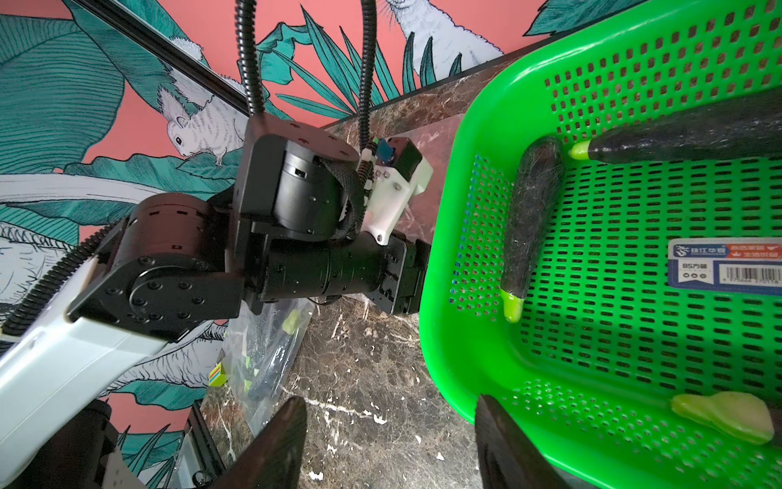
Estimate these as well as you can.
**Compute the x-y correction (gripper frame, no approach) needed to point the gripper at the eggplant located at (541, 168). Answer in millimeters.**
right: 137 millimeters and up: 40 millimeters

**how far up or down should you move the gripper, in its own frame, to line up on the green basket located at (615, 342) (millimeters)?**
down: 63 millimeters

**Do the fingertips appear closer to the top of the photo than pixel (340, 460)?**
yes

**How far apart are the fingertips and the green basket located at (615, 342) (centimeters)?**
about 20.9 centimeters

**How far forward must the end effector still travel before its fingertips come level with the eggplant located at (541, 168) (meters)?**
about 0.190 meters

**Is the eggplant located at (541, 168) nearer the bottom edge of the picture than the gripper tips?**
no

